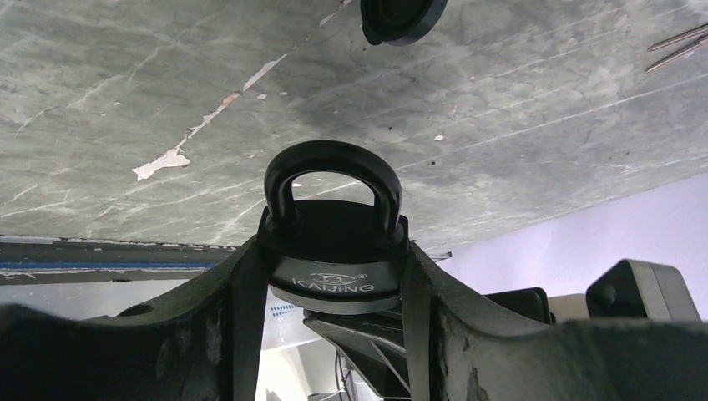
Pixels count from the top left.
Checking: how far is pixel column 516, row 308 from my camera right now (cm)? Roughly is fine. Around 20 cm.
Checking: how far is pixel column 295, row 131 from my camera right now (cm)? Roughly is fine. Around 18 cm.
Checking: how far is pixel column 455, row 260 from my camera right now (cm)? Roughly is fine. Around 76 cm.
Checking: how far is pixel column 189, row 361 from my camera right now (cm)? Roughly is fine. Around 7 cm.
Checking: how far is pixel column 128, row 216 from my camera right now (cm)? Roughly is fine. Around 23 cm.
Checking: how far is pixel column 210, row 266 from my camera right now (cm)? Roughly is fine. Around 39 cm.
